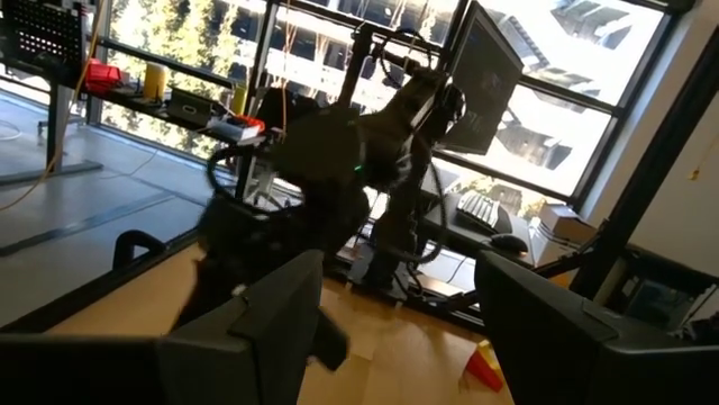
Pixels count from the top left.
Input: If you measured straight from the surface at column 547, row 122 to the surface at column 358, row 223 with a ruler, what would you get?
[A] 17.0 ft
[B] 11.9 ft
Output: [B] 11.9 ft
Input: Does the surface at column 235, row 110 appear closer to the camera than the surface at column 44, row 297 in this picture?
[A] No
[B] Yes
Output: [A] No
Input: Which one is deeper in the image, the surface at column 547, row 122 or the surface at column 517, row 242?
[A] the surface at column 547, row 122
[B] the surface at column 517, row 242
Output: [A] the surface at column 547, row 122
